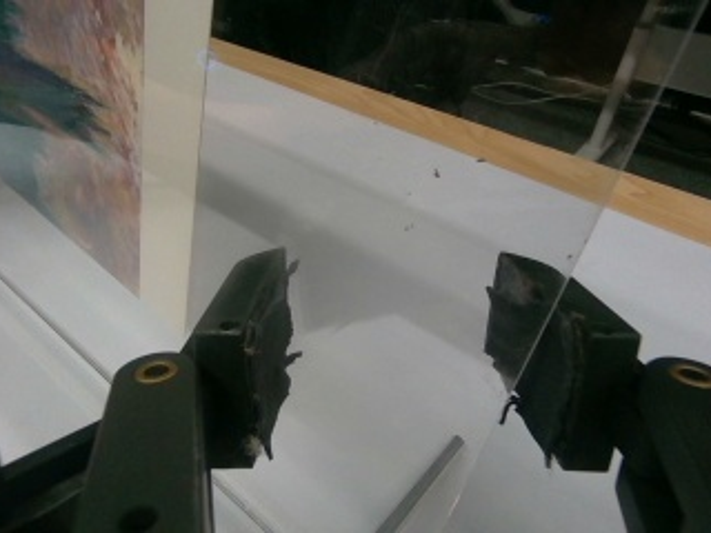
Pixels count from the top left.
Q: Which one's nearer, point <709, 189> or point <609, 405>?
A: point <609, 405>
Q: Please tell me whether point <645, 260> or point <205, 345> is farther from the camera.
A: point <645, 260>
Q: Point <598, 236> closer than 200mm to the lens? Reply YES or NO.
A: NO
